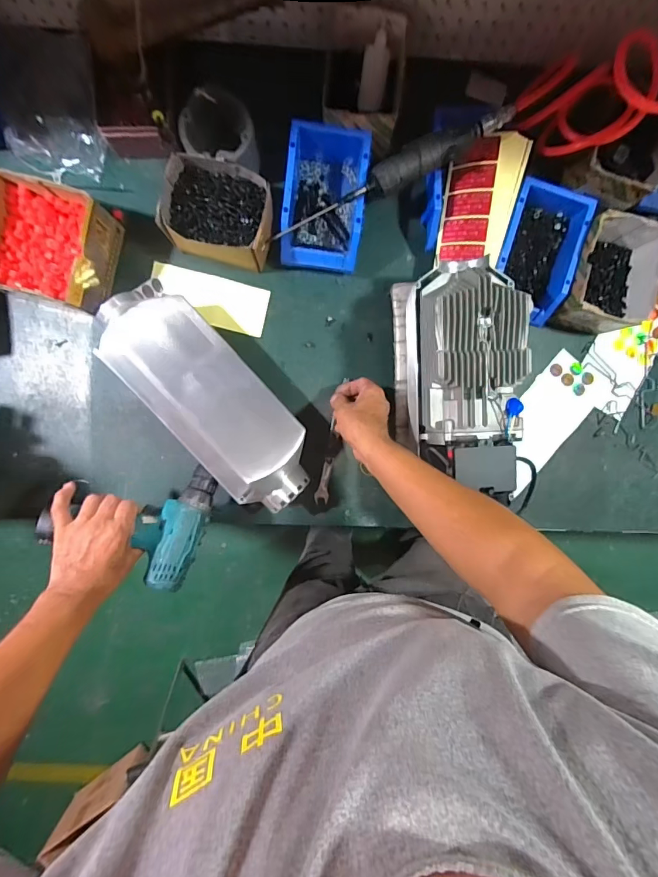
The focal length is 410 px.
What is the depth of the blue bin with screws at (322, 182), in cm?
61.7
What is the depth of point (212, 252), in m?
0.564
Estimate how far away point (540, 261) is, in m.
0.603
